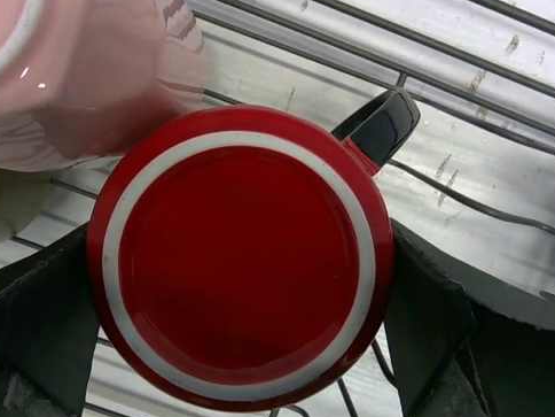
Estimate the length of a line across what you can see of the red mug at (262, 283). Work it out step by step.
Real size ≈ 7.7 cm
Edge pixels: (245, 105), (275, 407)
Size in pixels = √((275 - 245)² + (407 - 105)²) = 303 px
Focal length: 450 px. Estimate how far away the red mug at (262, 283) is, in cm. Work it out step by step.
Depth = focal length · real size / size in pixels = 450 · 7.7 / 303 = 11.4 cm
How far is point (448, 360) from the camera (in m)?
0.066
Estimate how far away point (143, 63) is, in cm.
11.1
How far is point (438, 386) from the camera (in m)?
0.070
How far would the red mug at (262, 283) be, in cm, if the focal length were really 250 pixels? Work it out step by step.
Depth = focal length · real size / size in pixels = 250 · 7.7 / 303 = 6.4 cm
